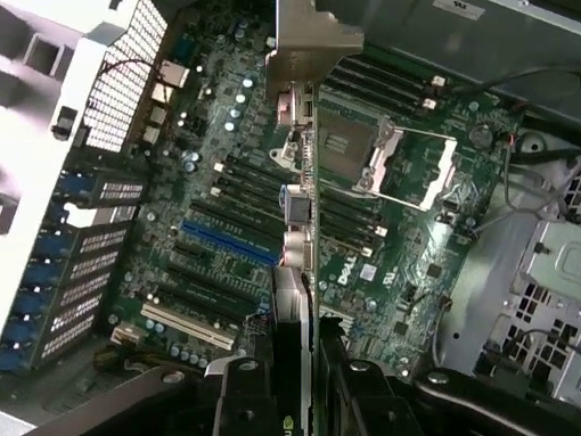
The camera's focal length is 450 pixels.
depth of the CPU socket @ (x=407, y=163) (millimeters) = 398
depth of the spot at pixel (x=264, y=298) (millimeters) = 401
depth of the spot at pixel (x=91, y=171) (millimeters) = 289
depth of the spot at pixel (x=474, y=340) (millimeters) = 420
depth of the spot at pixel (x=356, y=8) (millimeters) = 344
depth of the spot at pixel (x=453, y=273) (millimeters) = 403
